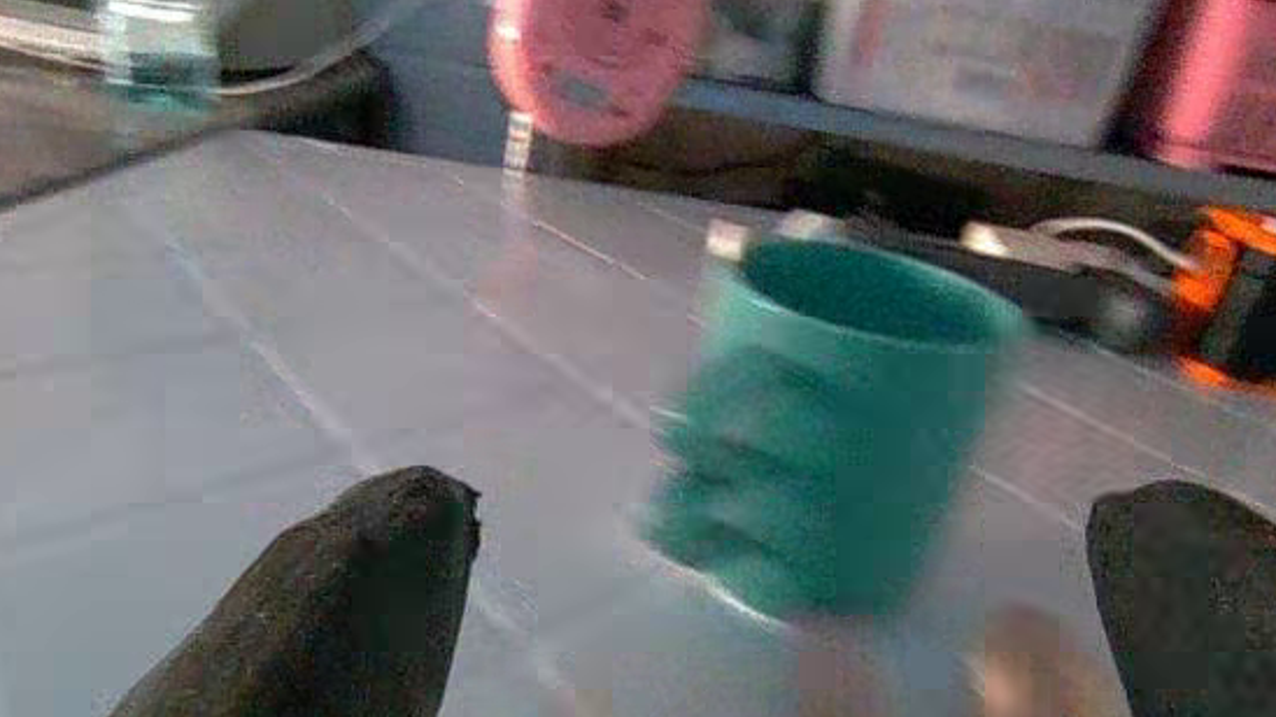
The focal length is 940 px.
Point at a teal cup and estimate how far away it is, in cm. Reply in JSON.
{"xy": [818, 436], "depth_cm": 22.4}
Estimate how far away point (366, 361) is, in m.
0.369
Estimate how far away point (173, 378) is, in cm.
33.3
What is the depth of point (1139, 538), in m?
0.091
